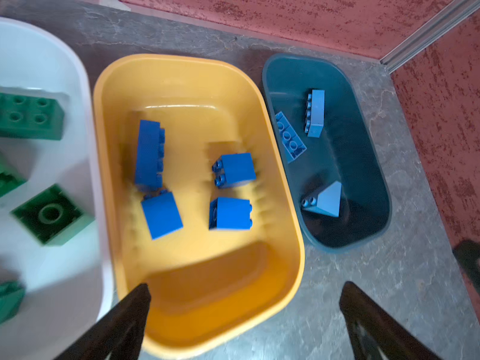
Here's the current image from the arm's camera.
**Question:** What is the real-world size of the dark blue lego at x=230, y=211 at its longest in meters? No need to be exact.
**Answer:** 0.05 metres.

**Question:** How long is the yellow tub at x=222, y=279, measured along its longest visible side in meters? No need to be exact.
**Answer:** 0.24 metres.

**Question:** Check whether the width of the yellow tub at x=222, y=279 is under 0.3 metres. Return a boolean.
**Answer:** True

**Question:** How far is the green brick at x=38, y=113 from me, looking through this camera in meters? No need to be exact.
**Answer:** 0.18 metres.

